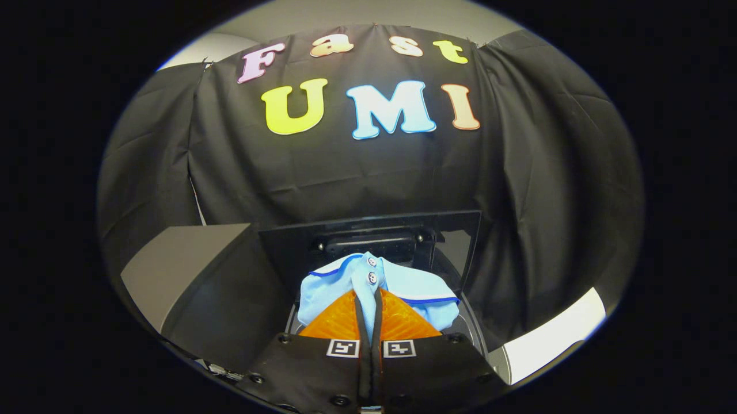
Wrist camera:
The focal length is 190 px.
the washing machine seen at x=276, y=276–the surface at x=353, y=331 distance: 30.9 cm
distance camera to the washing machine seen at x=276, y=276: 31.8 cm
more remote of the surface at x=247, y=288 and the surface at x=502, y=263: The surface at x=502, y=263
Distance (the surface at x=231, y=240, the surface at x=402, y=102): 81.2 cm
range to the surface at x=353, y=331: 7.8 cm
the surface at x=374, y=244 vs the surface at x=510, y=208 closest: The surface at x=374, y=244
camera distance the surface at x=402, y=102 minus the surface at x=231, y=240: 42.8 cm
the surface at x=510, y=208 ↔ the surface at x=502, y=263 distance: 34.7 cm
